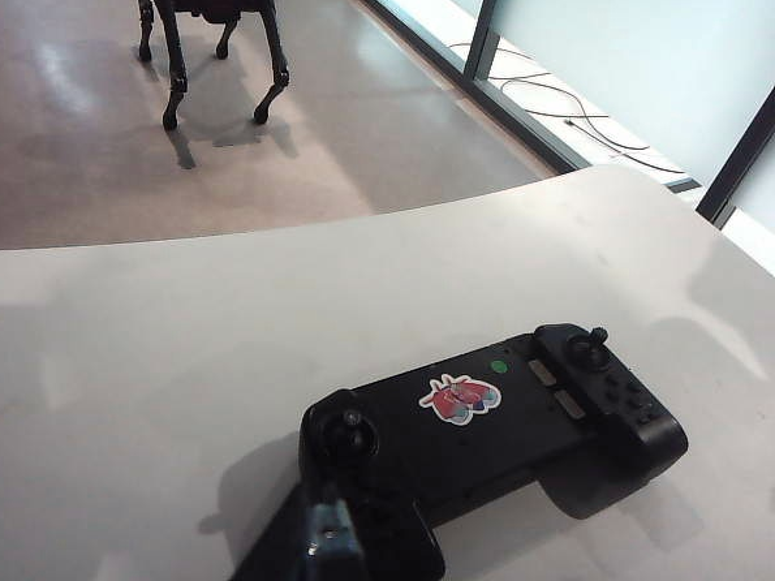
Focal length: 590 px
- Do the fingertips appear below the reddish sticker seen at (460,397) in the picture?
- Yes.
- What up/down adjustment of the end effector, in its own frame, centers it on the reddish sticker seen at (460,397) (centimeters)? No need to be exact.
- It's 16 cm down in the gripper's frame.
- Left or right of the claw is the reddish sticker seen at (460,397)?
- Confirmed: right.
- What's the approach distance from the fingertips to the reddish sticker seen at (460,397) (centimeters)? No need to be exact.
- 21 cm in the pointing direction.
